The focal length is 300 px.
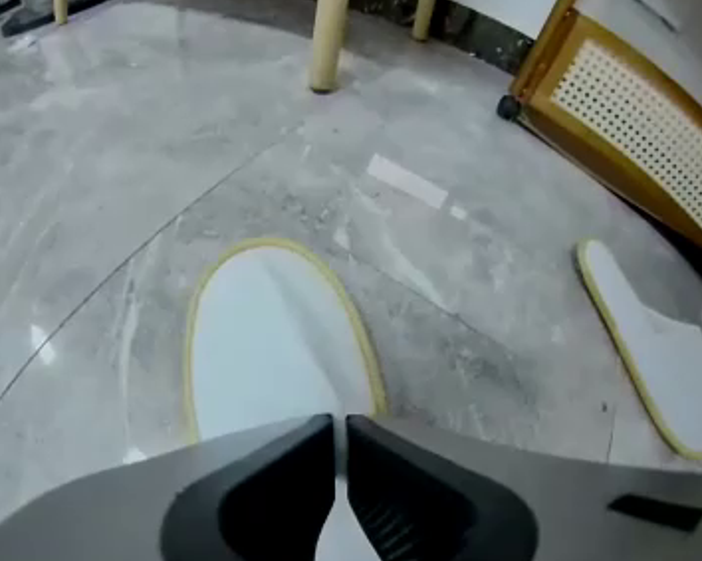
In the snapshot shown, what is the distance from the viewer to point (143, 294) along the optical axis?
0.586 feet

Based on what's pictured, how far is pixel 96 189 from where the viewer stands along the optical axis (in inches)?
8.27

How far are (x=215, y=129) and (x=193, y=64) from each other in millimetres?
192

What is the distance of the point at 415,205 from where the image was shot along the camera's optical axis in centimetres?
27.1

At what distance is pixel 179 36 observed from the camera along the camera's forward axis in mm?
395

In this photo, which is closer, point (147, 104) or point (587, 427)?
point (587, 427)

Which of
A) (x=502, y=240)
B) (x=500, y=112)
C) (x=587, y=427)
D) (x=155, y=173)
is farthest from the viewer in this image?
(x=500, y=112)

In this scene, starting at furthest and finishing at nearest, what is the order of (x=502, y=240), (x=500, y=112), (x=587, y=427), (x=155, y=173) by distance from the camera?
(x=500, y=112) > (x=502, y=240) > (x=155, y=173) > (x=587, y=427)

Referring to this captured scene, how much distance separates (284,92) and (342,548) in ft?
1.452

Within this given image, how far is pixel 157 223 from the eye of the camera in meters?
0.207

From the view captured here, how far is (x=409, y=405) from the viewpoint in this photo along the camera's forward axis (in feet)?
0.594

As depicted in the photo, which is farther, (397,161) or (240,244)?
(397,161)

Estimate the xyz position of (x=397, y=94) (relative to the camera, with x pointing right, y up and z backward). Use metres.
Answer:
(0.068, 0.267, -0.384)

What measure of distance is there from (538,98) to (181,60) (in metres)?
0.535

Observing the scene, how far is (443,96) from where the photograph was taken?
415 mm

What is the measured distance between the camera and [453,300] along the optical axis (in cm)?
22.7

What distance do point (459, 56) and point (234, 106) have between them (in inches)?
21.50

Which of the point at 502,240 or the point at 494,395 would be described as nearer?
the point at 494,395

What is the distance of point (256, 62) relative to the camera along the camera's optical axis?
36.8 centimetres

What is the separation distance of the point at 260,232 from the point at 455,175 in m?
0.218

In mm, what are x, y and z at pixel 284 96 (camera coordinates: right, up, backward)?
(-81, 227, -327)

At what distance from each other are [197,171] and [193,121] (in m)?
0.087

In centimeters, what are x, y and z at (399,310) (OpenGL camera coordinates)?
(3.5, -2.2, -21.4)
